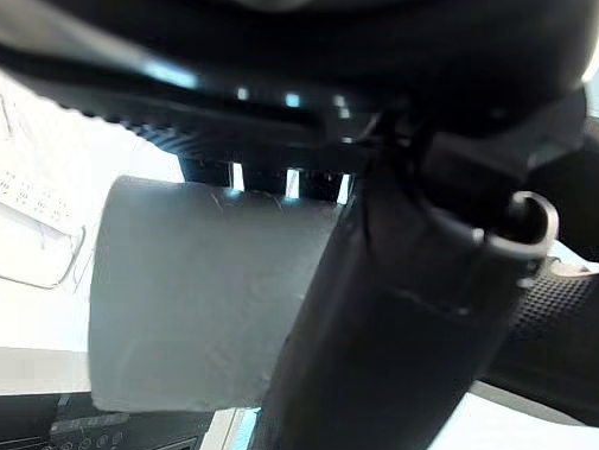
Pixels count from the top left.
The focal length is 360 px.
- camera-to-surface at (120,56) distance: 52 mm.
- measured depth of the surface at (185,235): 97 mm.
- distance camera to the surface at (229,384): 91 mm.
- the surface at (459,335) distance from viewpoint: 55 mm.
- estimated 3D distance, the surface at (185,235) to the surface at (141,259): 12 mm.
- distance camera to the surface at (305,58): 50 mm.
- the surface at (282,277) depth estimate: 93 mm.
